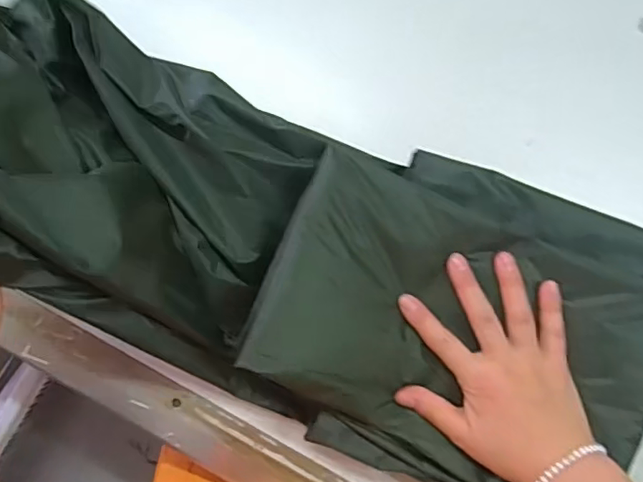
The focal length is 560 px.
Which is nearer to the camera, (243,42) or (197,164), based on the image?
(197,164)

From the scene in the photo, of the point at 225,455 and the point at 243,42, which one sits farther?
the point at 243,42

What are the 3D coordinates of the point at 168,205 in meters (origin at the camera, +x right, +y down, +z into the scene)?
(-0.114, -0.026, 0.399)

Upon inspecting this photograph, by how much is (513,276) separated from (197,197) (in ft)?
0.776

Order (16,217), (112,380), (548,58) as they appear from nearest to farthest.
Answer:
(16,217)
(112,380)
(548,58)

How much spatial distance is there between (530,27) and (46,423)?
121.3 centimetres

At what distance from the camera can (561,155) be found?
72.6 cm

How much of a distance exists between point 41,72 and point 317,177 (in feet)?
0.689

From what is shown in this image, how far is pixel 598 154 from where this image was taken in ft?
2.357

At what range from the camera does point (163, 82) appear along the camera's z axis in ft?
1.314

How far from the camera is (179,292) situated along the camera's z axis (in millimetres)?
403

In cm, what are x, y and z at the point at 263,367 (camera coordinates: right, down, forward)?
(-4.1, 8.3, 36.8)

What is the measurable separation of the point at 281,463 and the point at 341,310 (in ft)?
0.521

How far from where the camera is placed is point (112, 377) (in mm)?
460

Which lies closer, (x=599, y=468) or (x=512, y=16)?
(x=599, y=468)

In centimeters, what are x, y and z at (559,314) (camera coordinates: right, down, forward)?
(16.4, 5.1, 42.2)

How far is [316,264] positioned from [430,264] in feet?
0.296

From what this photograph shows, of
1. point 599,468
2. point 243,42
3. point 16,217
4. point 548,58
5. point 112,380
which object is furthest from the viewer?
point 548,58

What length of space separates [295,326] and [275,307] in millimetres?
19

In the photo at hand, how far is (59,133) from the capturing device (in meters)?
0.352

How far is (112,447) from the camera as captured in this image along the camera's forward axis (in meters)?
1.297

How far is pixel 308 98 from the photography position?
679 millimetres

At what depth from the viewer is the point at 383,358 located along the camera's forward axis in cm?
41.7
